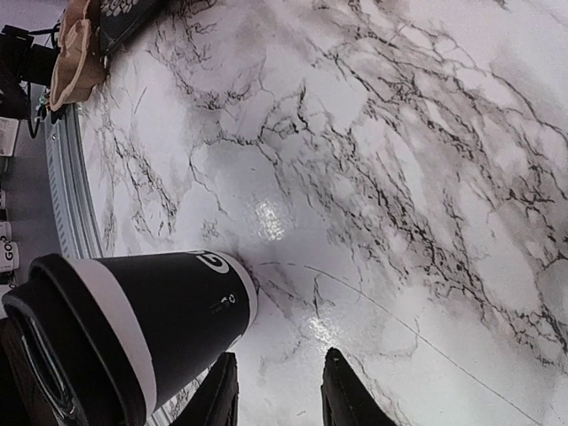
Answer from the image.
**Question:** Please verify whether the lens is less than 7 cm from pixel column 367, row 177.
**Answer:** No.

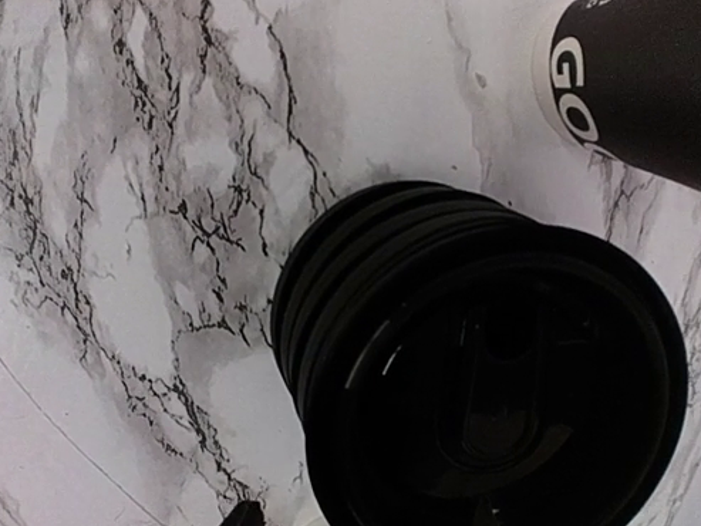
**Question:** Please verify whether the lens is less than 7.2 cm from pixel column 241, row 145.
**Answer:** No.

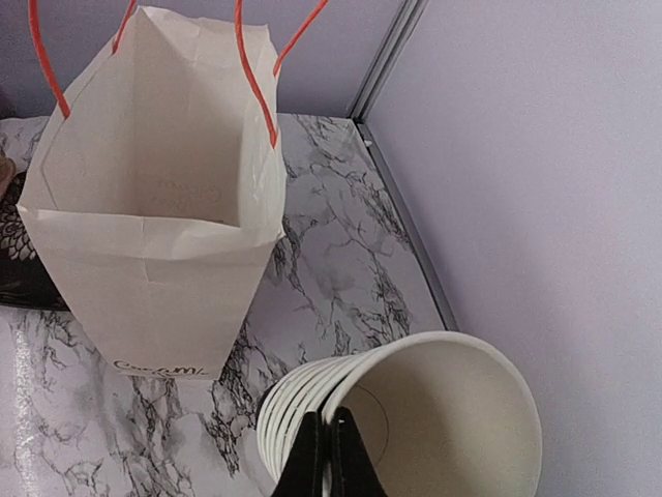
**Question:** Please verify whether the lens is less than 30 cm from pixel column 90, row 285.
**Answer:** Yes.

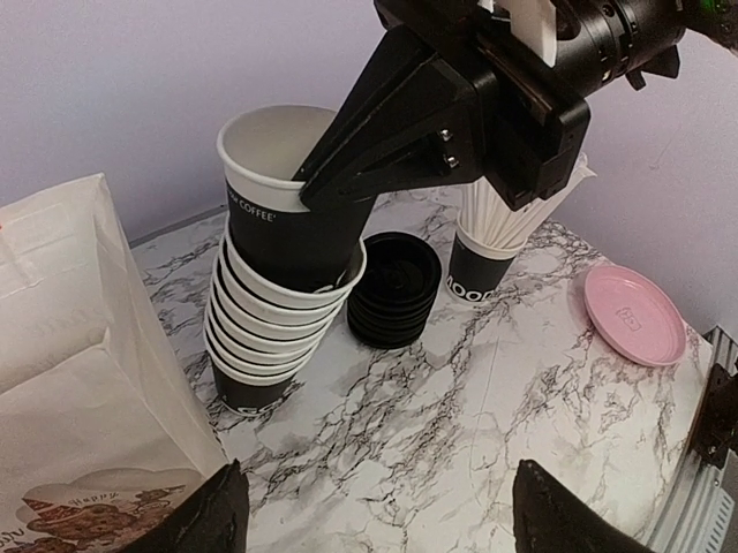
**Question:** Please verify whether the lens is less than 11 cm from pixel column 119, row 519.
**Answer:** No.

